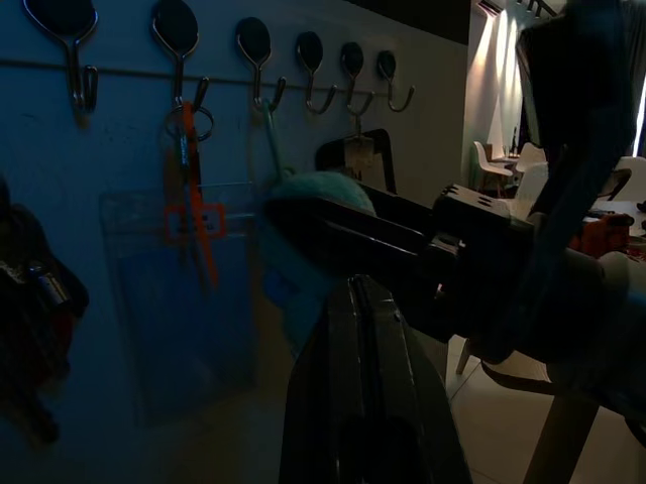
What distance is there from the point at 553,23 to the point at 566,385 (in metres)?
0.137

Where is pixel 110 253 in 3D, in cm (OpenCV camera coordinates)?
(-9.3, 0.5, 17.8)

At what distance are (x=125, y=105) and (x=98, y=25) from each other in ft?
0.096

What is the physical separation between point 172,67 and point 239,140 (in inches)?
1.82

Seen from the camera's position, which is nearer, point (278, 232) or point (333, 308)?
point (333, 308)

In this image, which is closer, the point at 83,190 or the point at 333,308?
the point at 333,308

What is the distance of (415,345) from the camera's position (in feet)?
0.264

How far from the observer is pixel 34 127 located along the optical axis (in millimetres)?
148

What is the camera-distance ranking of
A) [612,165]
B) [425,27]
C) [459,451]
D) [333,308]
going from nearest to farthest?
1. [459,451]
2. [333,308]
3. [612,165]
4. [425,27]

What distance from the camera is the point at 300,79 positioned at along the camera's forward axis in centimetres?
23.8

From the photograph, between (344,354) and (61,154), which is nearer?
(344,354)

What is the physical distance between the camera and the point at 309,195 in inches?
7.21

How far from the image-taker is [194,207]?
198 mm

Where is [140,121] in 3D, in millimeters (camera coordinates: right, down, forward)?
(-78, -52, 175)

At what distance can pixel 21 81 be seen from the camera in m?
0.143

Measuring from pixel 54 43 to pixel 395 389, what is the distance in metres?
0.164

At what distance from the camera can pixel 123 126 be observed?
0.171m

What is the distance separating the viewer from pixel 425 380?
0.074 meters

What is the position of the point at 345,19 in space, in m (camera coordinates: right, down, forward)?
(0.013, -0.142, 0.262)

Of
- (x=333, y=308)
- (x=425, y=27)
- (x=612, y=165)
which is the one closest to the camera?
(x=333, y=308)

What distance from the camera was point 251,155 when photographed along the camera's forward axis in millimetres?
218

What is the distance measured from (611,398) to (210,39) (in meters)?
0.228

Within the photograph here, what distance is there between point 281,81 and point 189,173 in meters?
0.076
